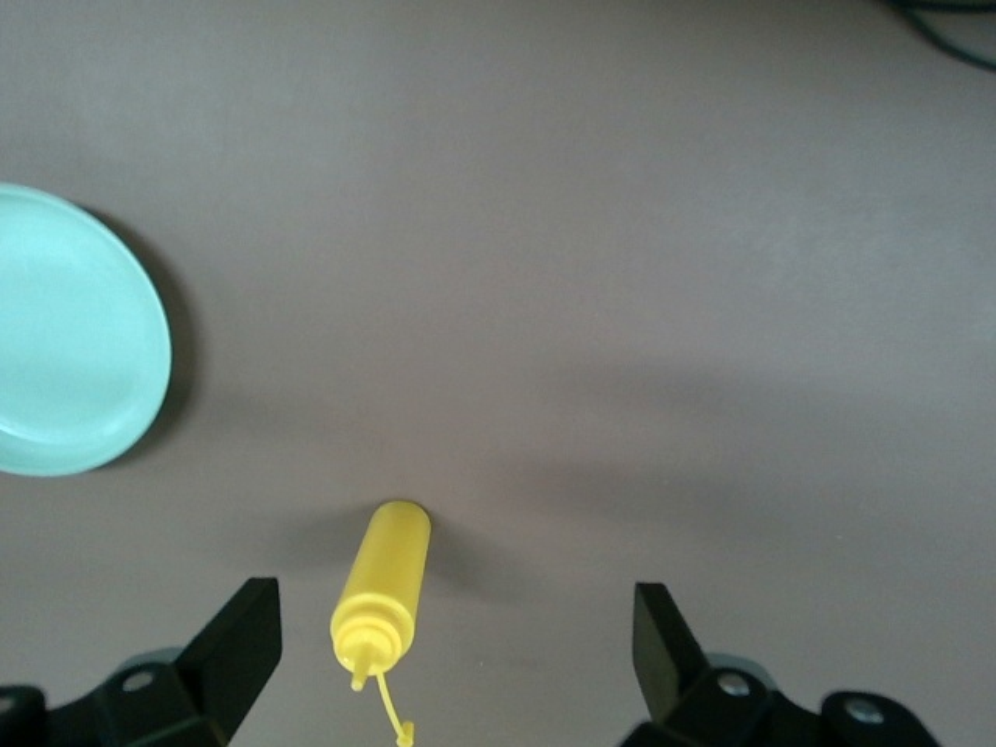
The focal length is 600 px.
Teleop check — nudging the hand 20 centimetres forward, would it still be short of the mint plate at (70, 350)? Return a boolean. True
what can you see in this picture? there's a yellow squeeze bottle, part of a mint plate, a bit of dark cable and two black gripper fingers.
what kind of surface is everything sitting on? it's a plain, smooth grey surface.
In the camera's picture, would you move the gripper up or down to point at the mint plate at (70, 350)? Up.
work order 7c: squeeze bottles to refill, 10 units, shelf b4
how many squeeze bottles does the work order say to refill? the work order says to refill 10 units.
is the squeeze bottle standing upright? no, it's lying on its side.
left or right to line up w/ the mint plate at (70, 350)? Left.
What is the projected distance from the fingertips to the yellow bottle at (391, 579) along the approach direction, in centimetres? 18.9 centimetres.
